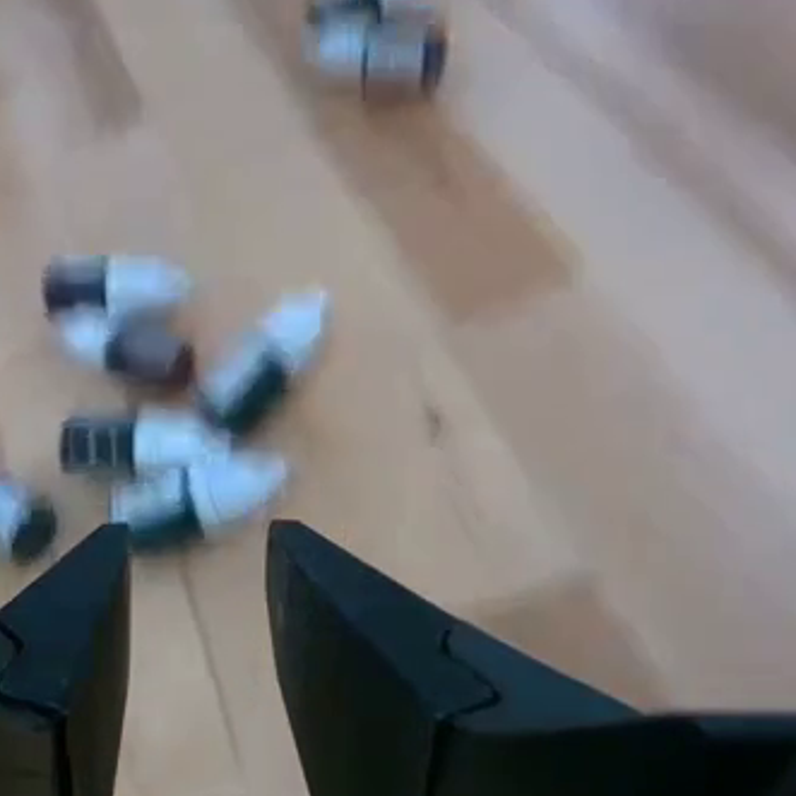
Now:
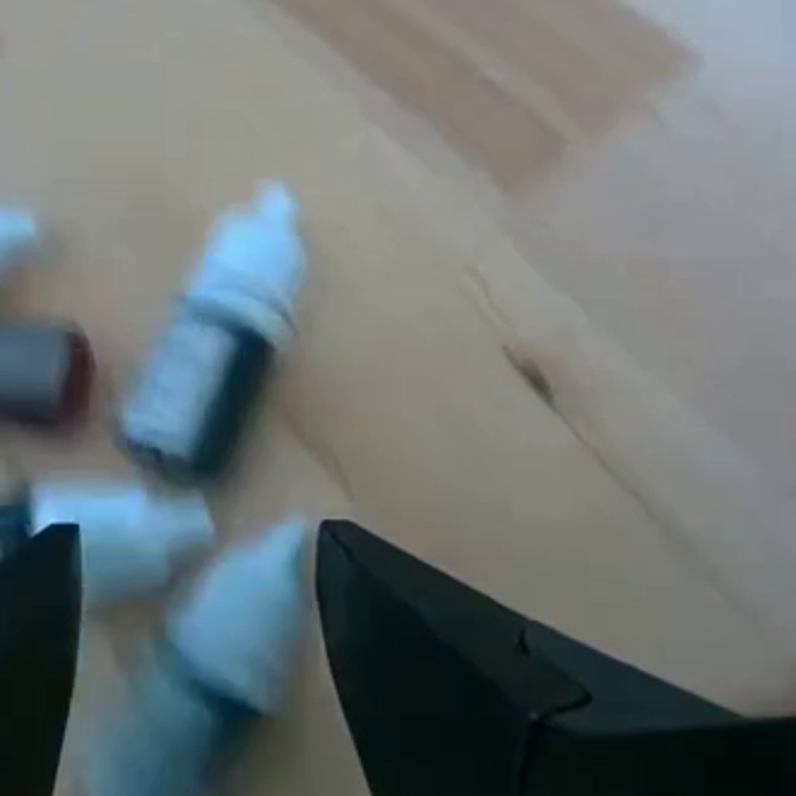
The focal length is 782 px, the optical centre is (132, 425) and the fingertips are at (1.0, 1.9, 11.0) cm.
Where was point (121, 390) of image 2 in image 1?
[204, 377]
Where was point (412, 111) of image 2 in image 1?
[410, 266]
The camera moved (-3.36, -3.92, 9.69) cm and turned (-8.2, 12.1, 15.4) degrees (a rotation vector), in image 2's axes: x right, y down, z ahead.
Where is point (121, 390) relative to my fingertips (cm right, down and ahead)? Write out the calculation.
In image 1: (204, 377)
Lens distortion: small
Corrected for the turn = (204, 377) rotated by (8.2, -12.1, -15.4) degrees = (9, 268)
Disparity in y = 268 - 390 = -122 px
Pixels from centre = 268 - 425 = -157 px
Depth = (focal length * move down - pixels from centre * move ahead) / disparity = (782 * (-3.92) - (-157) * 9.69) / (-122) = (-3065.44 - (-1521.33)) / (-122) = -1544.11 / (-122) = 12.7 cm
Right of the camera = (x - centre x) * depth / focal length = (121 - 132) * 12.7 / 782 = -0.2 cm
Down from the camera = (y - centre y) * depth / focal length = (390 - 425) * 12.7 / 782 = -0.6 cm
From the fingertips = (right, down, depth) - fingertips = (-0.2, -0.6, 12.7) - (1.0, 1.9, 11.0) = (-1.2, -2.5, 1.7) cm
Between the fingers? no
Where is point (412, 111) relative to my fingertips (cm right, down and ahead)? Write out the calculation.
In image 1: (410, 266)
Lens distortion: small
Corrected for the turn = (410, 266) rotated by (8.2, -12.1, -15.4) degrees = (178, 109)
Disparity in x = 178 - 412 = -234 px
Pixels from centre = 178 - 132 = 46 px
Depth = (focal length * move right - pixels from centre * move ahead) / disparity = (782 * (-3.36) - 46 * 9.69) / (-234) = (-2627.52 - 445.74) / (-234) = -3073.26 / (-234) = 13.1 cm
Right of the camera = (x - centre x) * depth / focal length = (412 - 132) * 13.1 / 782 = 4.7 cm
Down from the camera = (y - centre y) * depth / focal length = (111 - 425) * 13.1 / 782 = -5.3 cm
From the fingertips = (right, down, depth) - fingertips = (4.7, -5.3, 13.1) - (1.0, 1.9, 11.0) = (3.7, -7.2, 2.1) cm
Between the fingers? no
